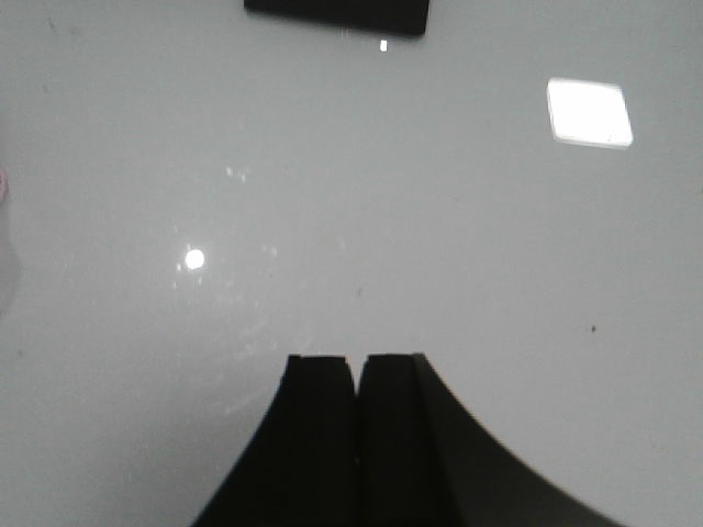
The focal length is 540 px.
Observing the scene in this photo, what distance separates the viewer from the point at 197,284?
34.2 centimetres

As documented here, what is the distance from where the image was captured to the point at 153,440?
0.952 ft

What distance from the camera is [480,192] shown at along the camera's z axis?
0.40 metres

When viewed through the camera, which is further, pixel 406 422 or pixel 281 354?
pixel 281 354

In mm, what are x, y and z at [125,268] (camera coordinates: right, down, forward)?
(-141, 11, 345)

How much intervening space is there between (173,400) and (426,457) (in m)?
0.25

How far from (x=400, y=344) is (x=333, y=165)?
149mm

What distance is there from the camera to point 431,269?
1.184 feet

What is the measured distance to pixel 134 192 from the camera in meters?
0.38

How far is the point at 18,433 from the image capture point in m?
0.29

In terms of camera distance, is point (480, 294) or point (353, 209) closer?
point (480, 294)

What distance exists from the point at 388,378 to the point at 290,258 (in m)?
0.26

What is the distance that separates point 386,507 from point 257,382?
0.809ft

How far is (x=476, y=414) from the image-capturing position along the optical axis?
310 millimetres

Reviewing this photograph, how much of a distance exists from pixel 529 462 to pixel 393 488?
0.827 ft

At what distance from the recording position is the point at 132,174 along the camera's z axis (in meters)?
0.39

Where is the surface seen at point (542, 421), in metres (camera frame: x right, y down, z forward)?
(0.111, 0.097, 0.311)

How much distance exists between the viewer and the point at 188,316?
33.0cm

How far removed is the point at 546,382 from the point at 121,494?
241 mm

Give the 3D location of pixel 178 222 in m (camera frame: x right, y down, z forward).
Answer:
(-0.115, -0.019, 0.367)

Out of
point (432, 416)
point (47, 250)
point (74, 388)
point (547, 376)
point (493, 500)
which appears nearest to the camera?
point (493, 500)

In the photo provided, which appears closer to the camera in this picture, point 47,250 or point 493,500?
point 493,500

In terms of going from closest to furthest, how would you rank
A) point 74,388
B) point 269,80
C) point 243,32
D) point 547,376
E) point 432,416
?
point 432,416
point 74,388
point 547,376
point 269,80
point 243,32
